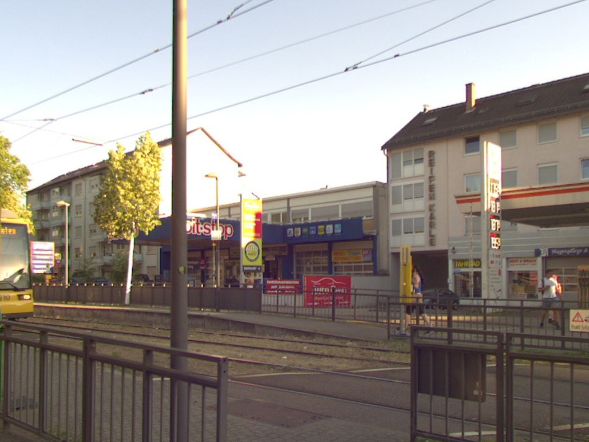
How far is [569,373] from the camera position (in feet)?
28.0

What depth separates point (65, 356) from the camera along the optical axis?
398 inches

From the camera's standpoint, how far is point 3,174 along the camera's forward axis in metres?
54.3

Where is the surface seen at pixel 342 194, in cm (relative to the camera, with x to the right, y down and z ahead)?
(380, -204, 4626)

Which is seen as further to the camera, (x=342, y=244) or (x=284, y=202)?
(x=284, y=202)

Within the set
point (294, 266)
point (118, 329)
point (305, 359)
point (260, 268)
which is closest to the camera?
point (305, 359)

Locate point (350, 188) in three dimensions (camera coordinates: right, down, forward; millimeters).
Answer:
(4327, -2426, 45748)

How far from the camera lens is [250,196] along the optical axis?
3380 centimetres

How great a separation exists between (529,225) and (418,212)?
38.6 feet

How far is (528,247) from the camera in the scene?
1477 inches

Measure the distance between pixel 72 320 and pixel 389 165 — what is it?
98.6 ft

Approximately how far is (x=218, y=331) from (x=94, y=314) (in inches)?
260

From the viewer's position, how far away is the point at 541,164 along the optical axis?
3746cm

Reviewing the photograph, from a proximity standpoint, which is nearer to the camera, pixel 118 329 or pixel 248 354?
pixel 248 354

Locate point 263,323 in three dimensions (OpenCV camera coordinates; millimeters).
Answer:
(-860, 2686, 15231)

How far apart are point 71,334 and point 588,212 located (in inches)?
905

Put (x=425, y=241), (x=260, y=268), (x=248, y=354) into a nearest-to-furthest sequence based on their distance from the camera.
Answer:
(x=248, y=354), (x=260, y=268), (x=425, y=241)

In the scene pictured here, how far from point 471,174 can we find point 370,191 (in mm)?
7547

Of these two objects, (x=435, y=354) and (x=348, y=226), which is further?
(x=348, y=226)

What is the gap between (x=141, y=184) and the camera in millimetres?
21326

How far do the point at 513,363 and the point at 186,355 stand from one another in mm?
5734

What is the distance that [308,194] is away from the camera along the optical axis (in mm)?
49096

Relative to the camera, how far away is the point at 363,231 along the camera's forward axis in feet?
146
